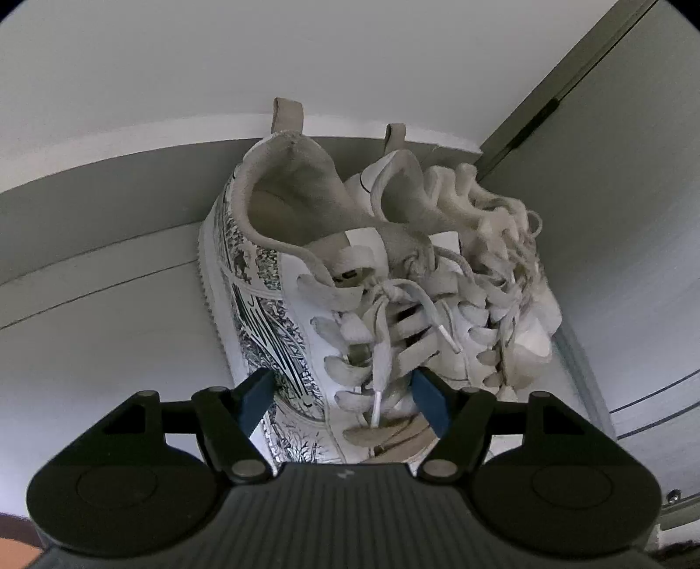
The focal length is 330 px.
Question: Find the depth of the point at (300, 435). [cm]
Answer: 13.7 cm

Question: Find the depth of the point at (342, 320). [cm]
Answer: 12.8 cm

Question: Find the depth of the point at (357, 261). [cm]
Answer: 13.8 cm

